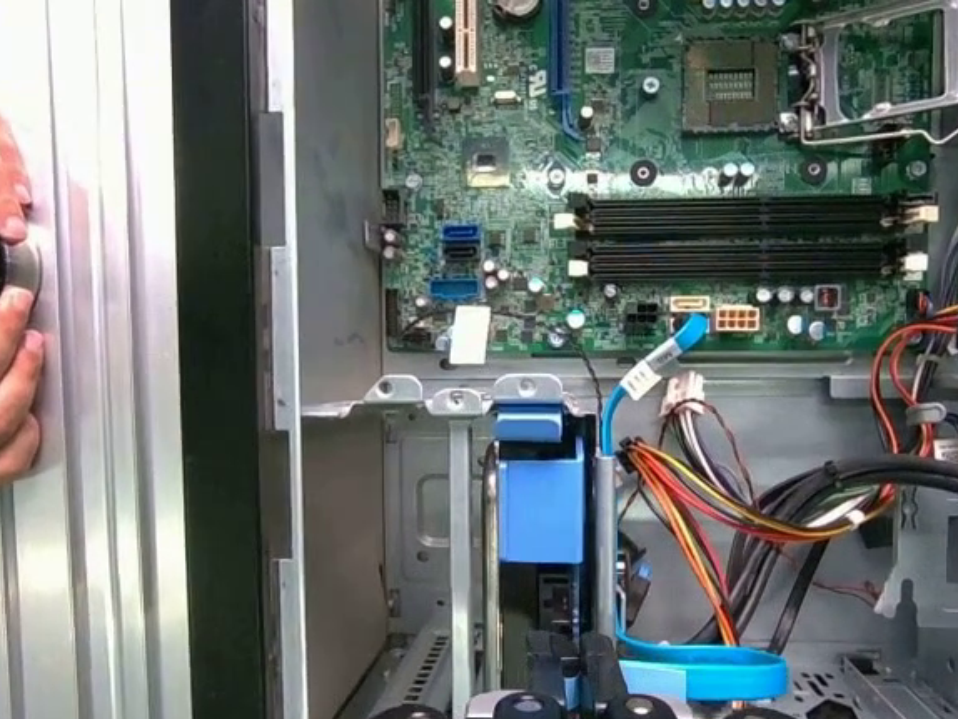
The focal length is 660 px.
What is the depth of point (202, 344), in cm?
15.7
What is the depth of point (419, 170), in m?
0.309
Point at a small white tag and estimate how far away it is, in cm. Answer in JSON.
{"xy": [473, 317], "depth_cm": 25.4}
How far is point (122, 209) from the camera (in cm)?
33.9
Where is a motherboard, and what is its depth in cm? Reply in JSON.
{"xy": [606, 174], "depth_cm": 30.3}
